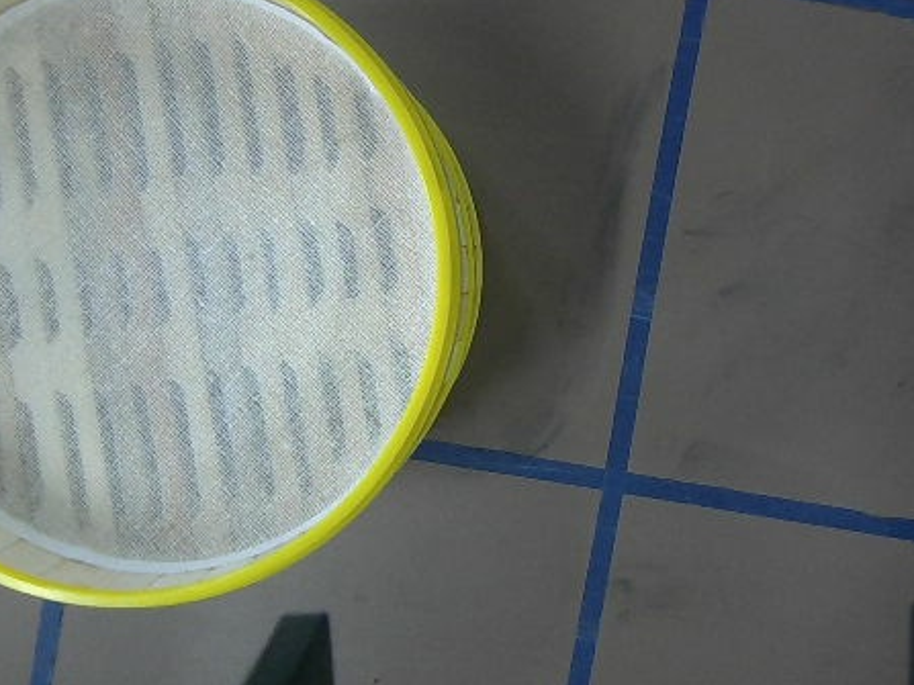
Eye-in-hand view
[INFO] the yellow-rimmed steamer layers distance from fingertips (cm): 25
